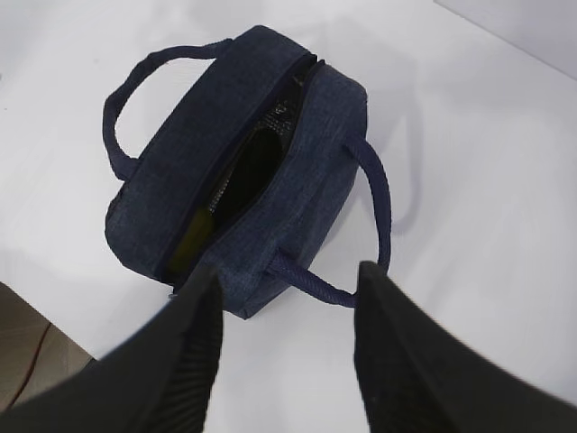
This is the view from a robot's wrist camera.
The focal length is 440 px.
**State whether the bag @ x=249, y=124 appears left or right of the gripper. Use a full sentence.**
With respect to the fingers, the bag @ x=249, y=124 is located on the left.

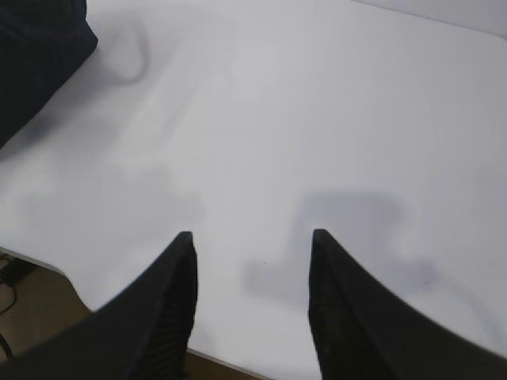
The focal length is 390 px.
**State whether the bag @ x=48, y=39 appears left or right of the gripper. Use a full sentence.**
With respect to the fingers, the bag @ x=48, y=39 is located on the left.

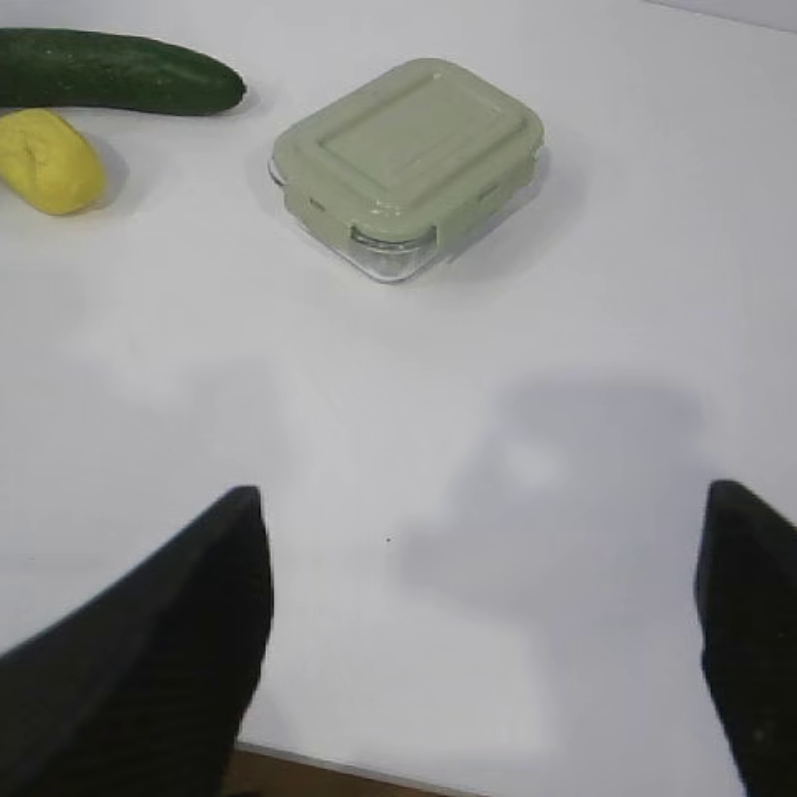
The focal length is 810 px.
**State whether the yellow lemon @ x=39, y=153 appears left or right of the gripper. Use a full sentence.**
With respect to the fingers, the yellow lemon @ x=39, y=153 is located on the left.

